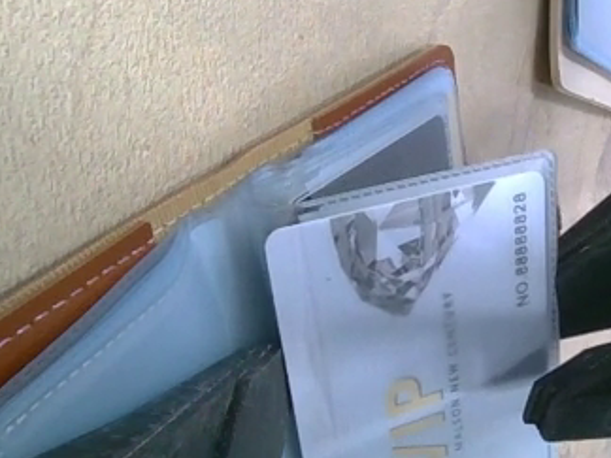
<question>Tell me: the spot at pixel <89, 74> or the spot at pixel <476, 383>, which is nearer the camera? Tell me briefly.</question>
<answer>The spot at pixel <89, 74>, it seems.</answer>
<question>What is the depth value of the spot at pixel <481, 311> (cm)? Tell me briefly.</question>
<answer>Around 15.6 cm.</answer>
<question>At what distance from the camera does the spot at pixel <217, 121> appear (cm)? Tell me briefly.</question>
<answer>14.8 cm from the camera.</answer>
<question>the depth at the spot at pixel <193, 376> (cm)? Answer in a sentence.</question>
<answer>The depth is 13.1 cm.</answer>
